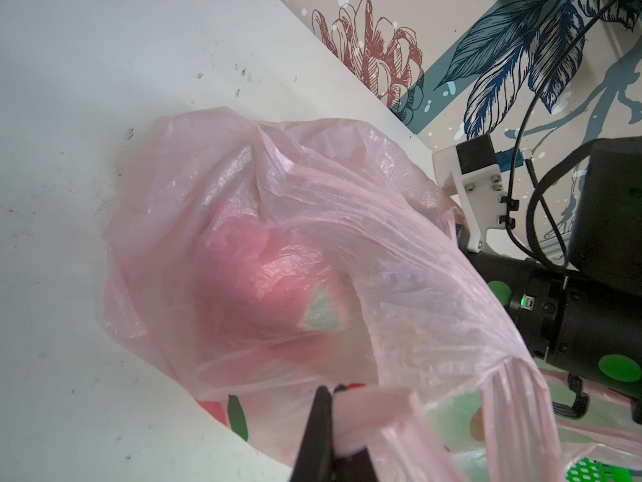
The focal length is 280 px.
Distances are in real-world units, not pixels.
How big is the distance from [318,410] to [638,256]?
0.490 ft

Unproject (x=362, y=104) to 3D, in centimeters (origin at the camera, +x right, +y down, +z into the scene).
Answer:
(7.5, -22.9, 50.4)

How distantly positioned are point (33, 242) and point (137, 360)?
0.09 m

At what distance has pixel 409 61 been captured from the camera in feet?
1.72

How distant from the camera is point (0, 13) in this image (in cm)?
20.5

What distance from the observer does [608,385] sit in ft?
0.46

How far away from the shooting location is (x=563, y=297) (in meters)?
0.15

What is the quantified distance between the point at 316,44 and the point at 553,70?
0.43m

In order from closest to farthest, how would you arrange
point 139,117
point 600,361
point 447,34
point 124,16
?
1. point 600,361
2. point 139,117
3. point 124,16
4. point 447,34

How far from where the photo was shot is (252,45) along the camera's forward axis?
371 millimetres

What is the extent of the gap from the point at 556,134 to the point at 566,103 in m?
0.07

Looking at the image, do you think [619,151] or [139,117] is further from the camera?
[139,117]

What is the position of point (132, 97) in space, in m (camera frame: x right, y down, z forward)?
(-0.158, -0.114, 0.242)

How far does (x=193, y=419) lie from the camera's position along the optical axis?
186 millimetres

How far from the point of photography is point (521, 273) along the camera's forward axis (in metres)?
0.17

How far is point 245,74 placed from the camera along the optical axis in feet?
1.12

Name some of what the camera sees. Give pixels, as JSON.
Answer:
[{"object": "red fruit", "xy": [260, 280]}, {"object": "loop handle", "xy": [368, 408]}]

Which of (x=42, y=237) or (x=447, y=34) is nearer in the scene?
(x=42, y=237)
